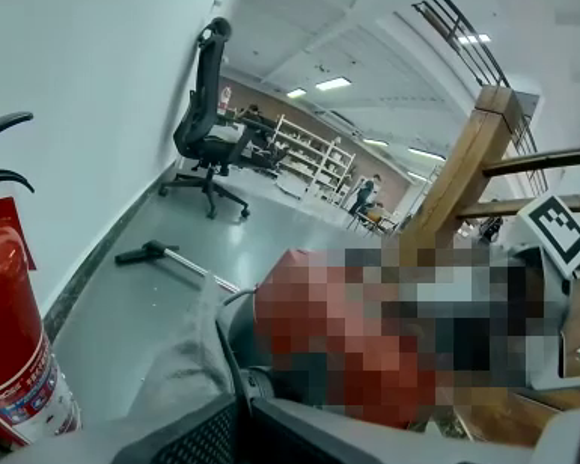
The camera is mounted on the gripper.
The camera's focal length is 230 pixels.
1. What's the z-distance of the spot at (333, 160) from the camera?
roughly 565.0 centimeters
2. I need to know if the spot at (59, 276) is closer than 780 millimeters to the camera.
yes
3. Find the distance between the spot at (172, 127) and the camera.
roughly 139.1 centimeters
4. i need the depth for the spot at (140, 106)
roughly 66.1 centimeters
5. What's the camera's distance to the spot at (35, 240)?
roughly 24.5 centimeters
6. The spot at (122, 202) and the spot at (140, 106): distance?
roughly 37.3 centimeters
